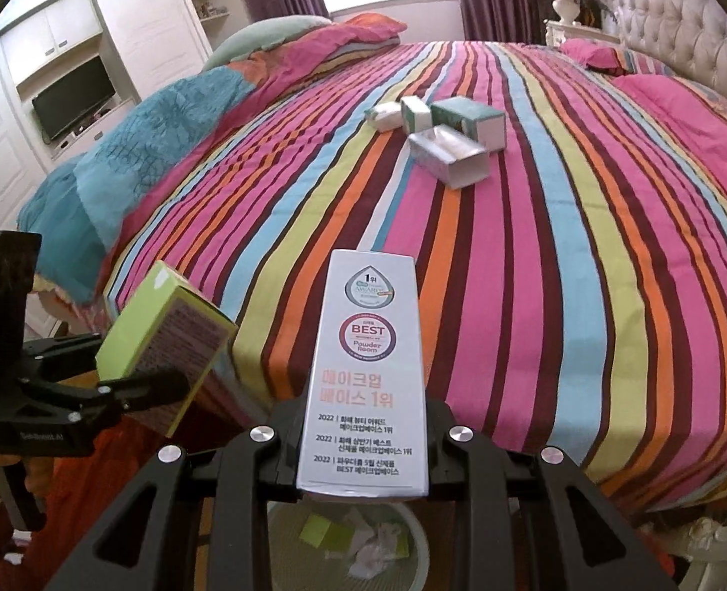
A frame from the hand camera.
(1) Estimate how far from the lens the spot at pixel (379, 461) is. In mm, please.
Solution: 64 mm
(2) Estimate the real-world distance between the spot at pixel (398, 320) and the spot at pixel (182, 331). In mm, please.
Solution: 113 mm
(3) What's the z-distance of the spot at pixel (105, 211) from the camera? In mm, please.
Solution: 349 mm
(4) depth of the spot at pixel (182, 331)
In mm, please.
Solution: 137 mm
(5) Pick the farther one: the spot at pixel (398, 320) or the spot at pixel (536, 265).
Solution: the spot at pixel (536, 265)
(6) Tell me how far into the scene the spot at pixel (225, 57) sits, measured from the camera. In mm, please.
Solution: 692 mm
